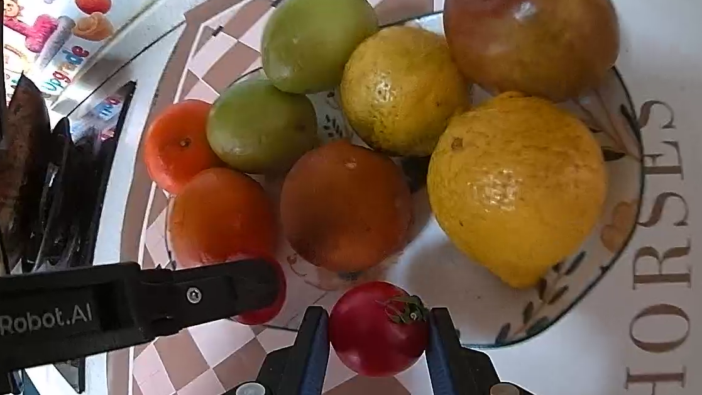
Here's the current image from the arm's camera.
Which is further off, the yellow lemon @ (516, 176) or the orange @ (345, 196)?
the orange
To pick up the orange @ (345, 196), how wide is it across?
0.053 m
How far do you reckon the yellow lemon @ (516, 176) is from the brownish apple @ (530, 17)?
0.050 m
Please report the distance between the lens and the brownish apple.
0.101 m
